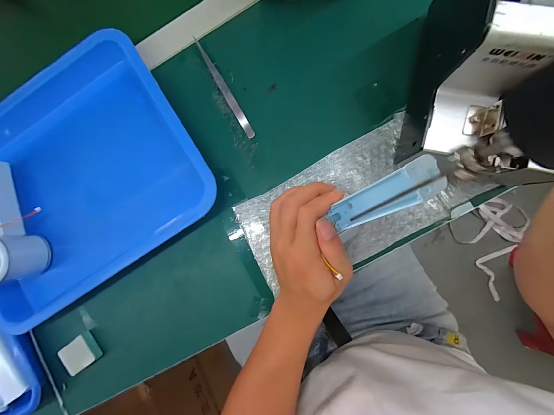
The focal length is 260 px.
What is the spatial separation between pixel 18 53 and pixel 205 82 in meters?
0.832

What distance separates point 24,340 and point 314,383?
14.72 inches

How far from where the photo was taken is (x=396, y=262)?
44.8cm

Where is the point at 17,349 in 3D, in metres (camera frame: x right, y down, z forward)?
(-0.326, 0.179, 0.332)

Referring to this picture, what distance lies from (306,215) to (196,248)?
0.165 meters

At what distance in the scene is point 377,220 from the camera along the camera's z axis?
0.963 ft

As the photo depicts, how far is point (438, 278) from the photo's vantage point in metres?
0.978

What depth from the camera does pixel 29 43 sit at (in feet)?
2.577

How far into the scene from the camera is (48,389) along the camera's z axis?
1.127 feet

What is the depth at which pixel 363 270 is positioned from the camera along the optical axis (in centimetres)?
46.1

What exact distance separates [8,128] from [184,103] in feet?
0.791

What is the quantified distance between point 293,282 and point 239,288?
105 millimetres

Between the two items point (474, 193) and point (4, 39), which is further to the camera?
point (4, 39)

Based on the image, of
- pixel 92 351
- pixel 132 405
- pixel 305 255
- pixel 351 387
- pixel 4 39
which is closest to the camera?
pixel 305 255

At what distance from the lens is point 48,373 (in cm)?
34.4

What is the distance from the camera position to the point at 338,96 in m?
0.328

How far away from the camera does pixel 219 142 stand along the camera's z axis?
13.15 inches

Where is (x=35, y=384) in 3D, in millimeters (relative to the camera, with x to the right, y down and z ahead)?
(-301, 221, 329)

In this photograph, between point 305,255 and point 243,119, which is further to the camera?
point 243,119

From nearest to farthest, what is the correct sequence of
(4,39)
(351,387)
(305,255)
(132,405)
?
(305,255)
(351,387)
(132,405)
(4,39)

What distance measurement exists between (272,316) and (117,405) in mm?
543

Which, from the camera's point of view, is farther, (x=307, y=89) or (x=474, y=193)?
(x=307, y=89)

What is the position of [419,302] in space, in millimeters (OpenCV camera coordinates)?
(230, 153, 426)
